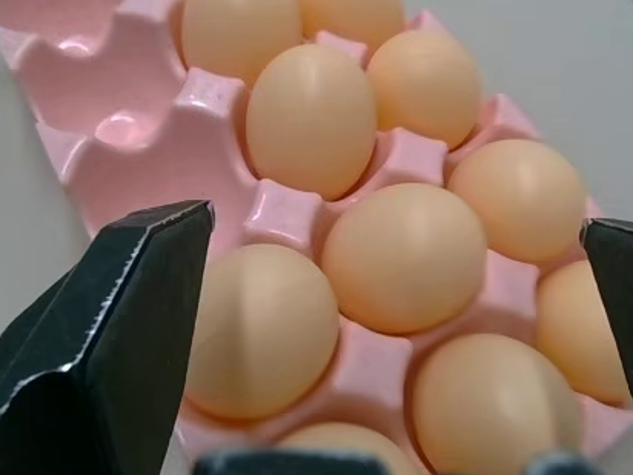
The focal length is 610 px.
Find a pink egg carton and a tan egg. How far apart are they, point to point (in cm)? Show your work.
Pink egg carton: at (109, 114), depth ≈ 19.9 cm
Tan egg: at (263, 346), depth ≈ 12.9 cm
Difference in the image plane ≈ 8.4 cm
Depth difference = 19.9 - 12.9 = 7.0 cm
Distance = √(difference in the image plane² + depth difference²) = √(8.4² + 7.0²) = 10.9 cm
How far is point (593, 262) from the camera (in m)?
0.100
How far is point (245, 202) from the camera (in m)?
0.170
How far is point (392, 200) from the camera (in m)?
0.155
